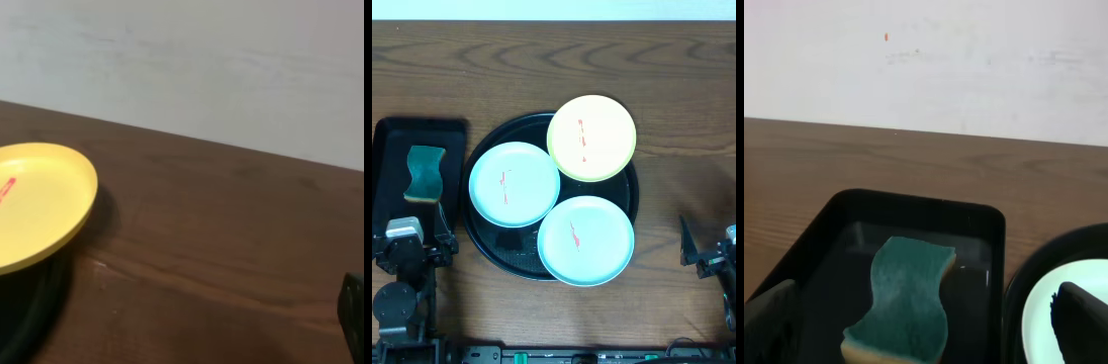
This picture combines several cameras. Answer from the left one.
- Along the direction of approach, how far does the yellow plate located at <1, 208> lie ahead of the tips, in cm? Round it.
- around 25 cm
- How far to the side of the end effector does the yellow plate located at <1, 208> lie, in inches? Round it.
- left: 6 in
